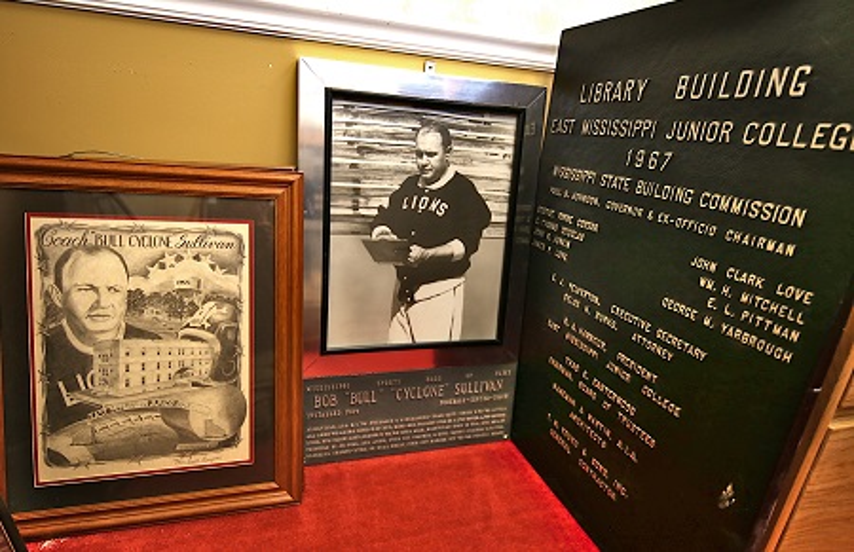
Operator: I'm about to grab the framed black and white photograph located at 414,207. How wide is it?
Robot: The real-world width of the framed black and white photograph located at 414,207 is close to 0.279 m.
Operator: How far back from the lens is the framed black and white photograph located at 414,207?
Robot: The distance between the lens and the framed black and white photograph located at 414,207 is 0.851 m.
